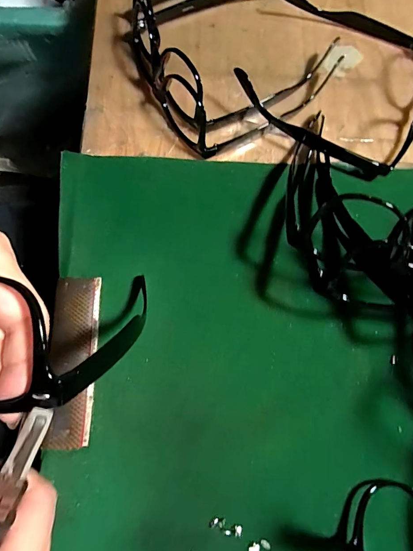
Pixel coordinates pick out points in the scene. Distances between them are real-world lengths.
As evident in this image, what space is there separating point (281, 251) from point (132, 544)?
8.92 inches

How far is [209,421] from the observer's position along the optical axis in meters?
0.262

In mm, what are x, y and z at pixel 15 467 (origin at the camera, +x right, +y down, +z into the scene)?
(-67, 67, 127)

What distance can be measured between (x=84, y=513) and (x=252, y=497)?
0.113 metres

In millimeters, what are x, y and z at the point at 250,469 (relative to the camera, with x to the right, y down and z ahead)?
(30, 133, 255)

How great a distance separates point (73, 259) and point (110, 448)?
0.458 feet

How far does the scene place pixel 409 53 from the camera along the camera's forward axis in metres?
0.333

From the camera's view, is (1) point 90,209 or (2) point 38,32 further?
(2) point 38,32

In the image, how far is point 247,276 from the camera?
0.941 ft

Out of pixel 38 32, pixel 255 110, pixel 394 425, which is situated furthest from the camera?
pixel 38 32

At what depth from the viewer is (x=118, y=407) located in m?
0.260

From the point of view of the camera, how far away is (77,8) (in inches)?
18.74

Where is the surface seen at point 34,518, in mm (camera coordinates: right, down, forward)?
(-68, 94, 144)

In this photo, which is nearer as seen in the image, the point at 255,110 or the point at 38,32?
the point at 255,110

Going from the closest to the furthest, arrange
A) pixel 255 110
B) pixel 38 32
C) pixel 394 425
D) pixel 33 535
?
pixel 33 535 → pixel 394 425 → pixel 255 110 → pixel 38 32

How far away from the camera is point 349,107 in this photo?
320 millimetres

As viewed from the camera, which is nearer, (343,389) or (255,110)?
(343,389)

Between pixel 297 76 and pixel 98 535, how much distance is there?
1.303 feet

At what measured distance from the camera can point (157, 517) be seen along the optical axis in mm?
246

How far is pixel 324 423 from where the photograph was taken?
262 millimetres

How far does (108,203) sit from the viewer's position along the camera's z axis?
0.944ft

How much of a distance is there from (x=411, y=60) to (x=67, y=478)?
45.9 centimetres

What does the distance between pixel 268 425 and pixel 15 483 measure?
0.580 ft
